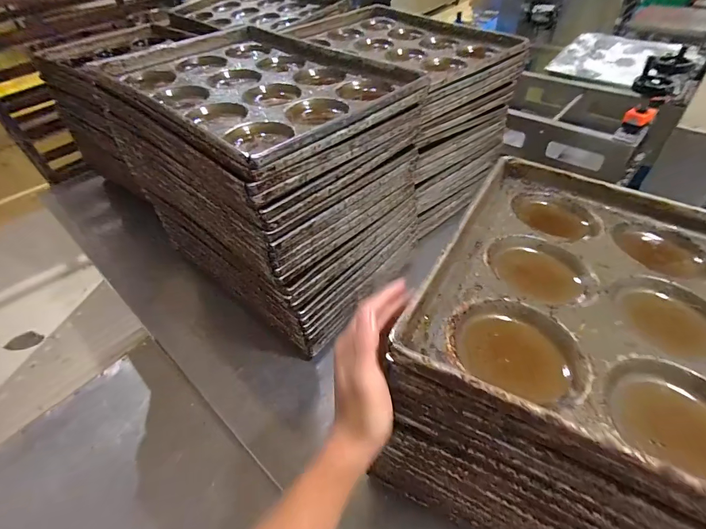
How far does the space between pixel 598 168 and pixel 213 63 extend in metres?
1.134

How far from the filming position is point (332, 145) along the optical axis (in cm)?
50.9

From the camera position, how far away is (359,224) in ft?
2.205

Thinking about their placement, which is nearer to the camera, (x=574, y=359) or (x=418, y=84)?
(x=574, y=359)

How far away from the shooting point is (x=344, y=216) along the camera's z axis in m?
0.615

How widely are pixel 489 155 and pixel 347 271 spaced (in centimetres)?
59.7

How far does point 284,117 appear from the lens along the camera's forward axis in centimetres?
56.3

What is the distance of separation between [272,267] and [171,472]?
18.03 inches

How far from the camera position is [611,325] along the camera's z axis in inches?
12.42

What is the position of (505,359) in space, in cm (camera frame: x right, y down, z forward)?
(12.7, 7.9, 29.8)

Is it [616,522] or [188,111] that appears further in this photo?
[188,111]

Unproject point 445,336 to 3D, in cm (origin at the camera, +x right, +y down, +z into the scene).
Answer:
(7.6, 5.9, 29.5)

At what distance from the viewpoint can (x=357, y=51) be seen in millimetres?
918

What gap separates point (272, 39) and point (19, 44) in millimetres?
1376

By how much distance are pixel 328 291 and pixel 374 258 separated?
141mm

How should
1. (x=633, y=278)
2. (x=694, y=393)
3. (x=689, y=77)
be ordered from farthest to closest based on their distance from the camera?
1. (x=689, y=77)
2. (x=633, y=278)
3. (x=694, y=393)

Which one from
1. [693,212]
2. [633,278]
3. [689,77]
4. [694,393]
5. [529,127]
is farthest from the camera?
[689,77]

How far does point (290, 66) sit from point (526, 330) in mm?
706

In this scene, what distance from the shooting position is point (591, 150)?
1115 millimetres

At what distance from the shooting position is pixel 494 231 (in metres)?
0.412

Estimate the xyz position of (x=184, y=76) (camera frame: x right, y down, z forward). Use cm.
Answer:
(-32.9, -36.6, 69.9)

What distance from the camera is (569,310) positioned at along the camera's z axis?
1.059 ft

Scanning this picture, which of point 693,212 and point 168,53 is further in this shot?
point 168,53
